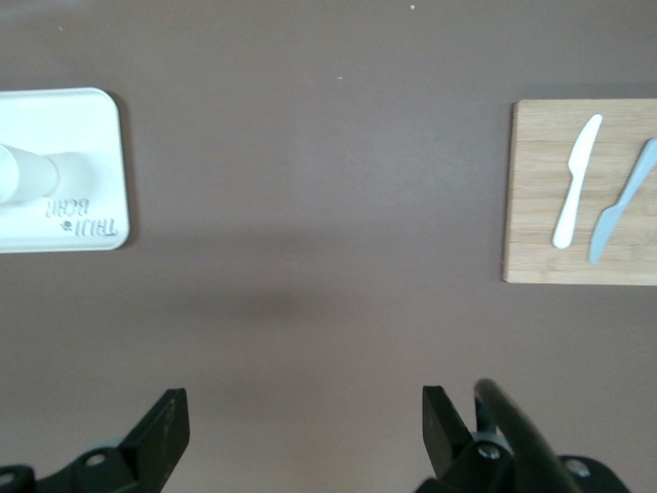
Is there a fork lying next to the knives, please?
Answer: No, there isn't.
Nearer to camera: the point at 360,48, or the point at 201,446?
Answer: The point at 360,48.
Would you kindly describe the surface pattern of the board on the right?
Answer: It has a light brown wood-grain pattern.
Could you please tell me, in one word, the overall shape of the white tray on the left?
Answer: Rectangular
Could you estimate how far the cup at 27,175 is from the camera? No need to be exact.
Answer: 494 millimeters.
